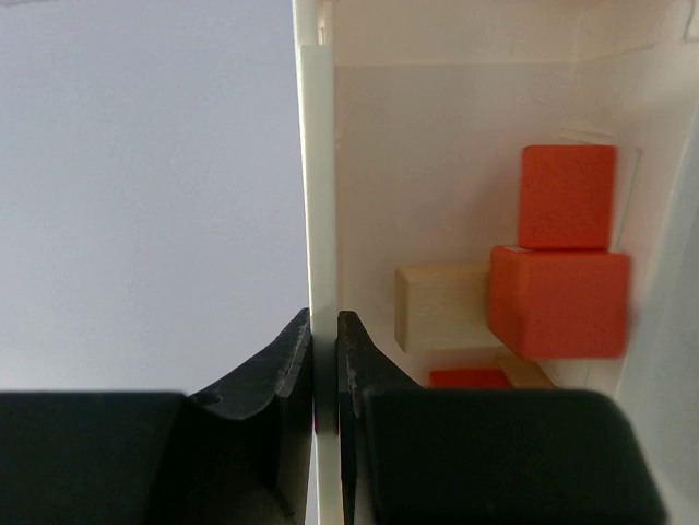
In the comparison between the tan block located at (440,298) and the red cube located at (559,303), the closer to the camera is the red cube.
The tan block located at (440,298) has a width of 0.039 m.
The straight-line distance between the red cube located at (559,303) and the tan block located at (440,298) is 0.045 m.
